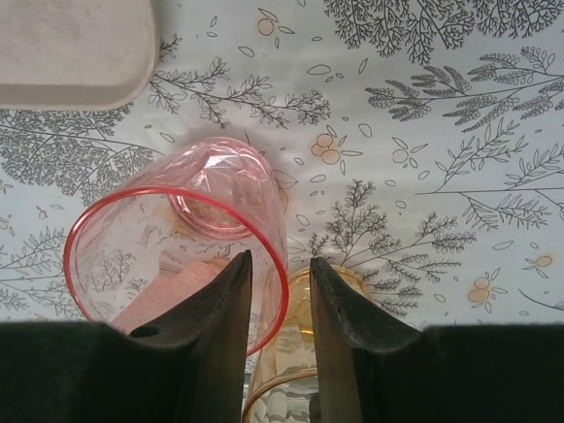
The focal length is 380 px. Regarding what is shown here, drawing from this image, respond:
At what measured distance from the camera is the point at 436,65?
18.1 centimetres

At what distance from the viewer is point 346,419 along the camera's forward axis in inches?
2.67

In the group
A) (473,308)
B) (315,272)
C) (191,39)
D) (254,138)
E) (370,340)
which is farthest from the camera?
(473,308)

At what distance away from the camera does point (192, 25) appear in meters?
0.180

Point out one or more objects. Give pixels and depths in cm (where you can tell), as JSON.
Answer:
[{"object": "pink glass", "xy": [177, 236]}, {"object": "amber glass", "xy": [283, 410]}, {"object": "tray", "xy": [60, 42], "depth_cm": 18.4}, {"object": "floral table", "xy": [439, 129], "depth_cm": 19.5}]

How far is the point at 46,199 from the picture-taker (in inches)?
9.10

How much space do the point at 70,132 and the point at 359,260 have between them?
18.3 centimetres

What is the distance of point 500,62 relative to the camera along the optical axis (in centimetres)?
17.9

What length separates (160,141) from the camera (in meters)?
0.209

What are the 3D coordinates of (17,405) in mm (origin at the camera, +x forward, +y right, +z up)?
(31, -22, -16)

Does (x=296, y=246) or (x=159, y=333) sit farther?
(x=296, y=246)

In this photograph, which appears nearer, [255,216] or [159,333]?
[159,333]

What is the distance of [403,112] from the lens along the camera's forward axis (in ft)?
0.632

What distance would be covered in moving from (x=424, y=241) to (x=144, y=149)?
0.171 meters

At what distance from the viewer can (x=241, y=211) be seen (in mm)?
131

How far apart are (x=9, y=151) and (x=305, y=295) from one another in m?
0.194

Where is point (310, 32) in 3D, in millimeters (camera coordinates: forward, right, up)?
(178, 13, 84)

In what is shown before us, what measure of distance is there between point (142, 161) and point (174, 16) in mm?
78
